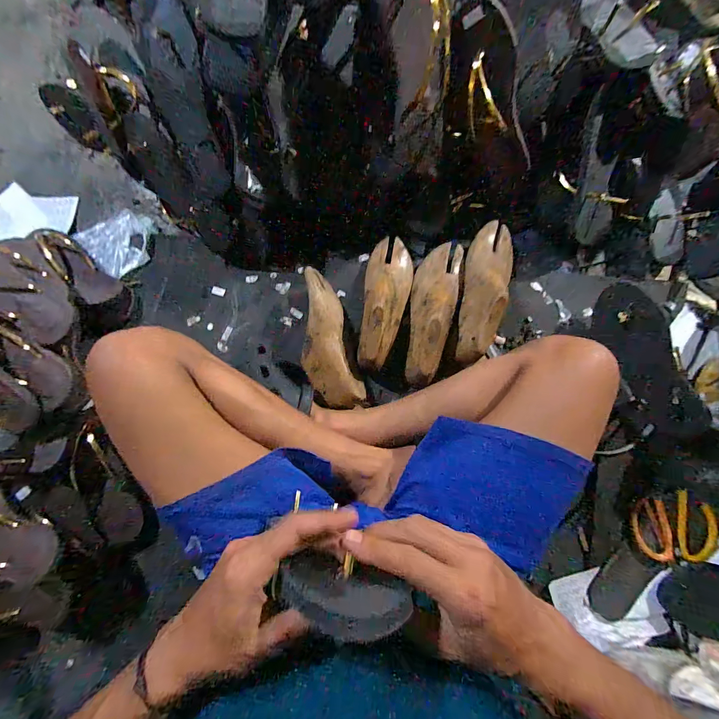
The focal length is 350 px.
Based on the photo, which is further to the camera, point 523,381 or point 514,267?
point 514,267

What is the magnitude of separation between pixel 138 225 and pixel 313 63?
0.43 metres

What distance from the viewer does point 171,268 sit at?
24.97 inches

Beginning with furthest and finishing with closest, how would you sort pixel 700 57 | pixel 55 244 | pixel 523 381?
pixel 55 244 → pixel 700 57 → pixel 523 381

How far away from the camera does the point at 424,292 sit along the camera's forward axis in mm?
566

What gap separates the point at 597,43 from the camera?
47.7cm

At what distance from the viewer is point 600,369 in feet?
1.34

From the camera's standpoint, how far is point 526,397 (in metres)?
0.43

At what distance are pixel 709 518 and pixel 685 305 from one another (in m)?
0.34

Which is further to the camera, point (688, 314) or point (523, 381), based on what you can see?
point (688, 314)

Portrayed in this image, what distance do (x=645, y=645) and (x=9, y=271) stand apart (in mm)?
1112

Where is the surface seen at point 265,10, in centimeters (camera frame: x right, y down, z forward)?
(-11.4, -42.3, 42.4)

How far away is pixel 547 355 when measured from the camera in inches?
16.50

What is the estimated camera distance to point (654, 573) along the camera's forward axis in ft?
1.74

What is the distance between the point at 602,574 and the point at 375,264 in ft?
1.96

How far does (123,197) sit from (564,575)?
3.347 ft

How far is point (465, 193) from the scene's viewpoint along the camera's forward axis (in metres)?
0.56

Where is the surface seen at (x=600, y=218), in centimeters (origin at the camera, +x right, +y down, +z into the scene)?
(39.3, -22.9, 57.0)

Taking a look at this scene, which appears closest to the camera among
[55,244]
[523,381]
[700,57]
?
[523,381]

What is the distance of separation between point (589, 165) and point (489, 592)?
0.62 metres

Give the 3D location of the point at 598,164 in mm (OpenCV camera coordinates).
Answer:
(370, -302, 543)

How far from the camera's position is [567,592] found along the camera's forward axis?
52.8cm
